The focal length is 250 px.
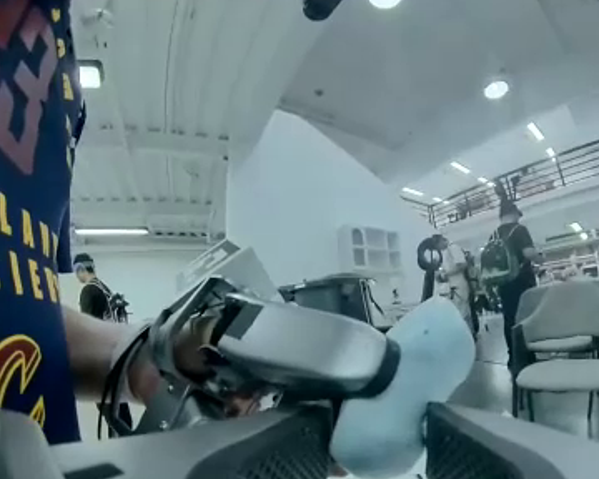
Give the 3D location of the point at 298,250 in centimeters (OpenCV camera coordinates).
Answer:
(-1.3, 12.5, 304.2)

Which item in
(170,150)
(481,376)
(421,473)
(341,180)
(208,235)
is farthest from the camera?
(208,235)

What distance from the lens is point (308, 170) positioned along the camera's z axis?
3.53 metres

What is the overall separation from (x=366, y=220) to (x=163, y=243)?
404.3 centimetres

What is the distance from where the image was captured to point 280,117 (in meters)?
3.61

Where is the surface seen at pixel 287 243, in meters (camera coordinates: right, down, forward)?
(-0.145, 0.046, 2.983)

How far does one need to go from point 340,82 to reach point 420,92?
178.6 centimetres

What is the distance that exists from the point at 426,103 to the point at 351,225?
4.17m

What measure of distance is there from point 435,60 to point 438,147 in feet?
7.68

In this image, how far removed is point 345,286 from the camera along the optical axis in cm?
180.9

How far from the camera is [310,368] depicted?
73 millimetres

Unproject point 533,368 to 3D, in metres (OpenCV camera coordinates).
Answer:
(0.933, 0.517, 0.638)

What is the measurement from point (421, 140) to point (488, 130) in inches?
69.99

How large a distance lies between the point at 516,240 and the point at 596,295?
1165mm

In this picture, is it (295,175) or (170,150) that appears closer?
(170,150)

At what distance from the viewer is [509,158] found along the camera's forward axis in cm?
467.1

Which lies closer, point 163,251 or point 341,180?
point 341,180

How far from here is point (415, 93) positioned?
503.3cm

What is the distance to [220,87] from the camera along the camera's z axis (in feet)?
6.55

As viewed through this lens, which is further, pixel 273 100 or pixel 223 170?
pixel 223 170

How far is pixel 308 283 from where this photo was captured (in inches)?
77.12

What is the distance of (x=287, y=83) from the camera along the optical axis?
5.691 feet

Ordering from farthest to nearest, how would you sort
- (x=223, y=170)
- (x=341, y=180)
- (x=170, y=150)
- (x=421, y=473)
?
1. (x=341, y=180)
2. (x=223, y=170)
3. (x=170, y=150)
4. (x=421, y=473)
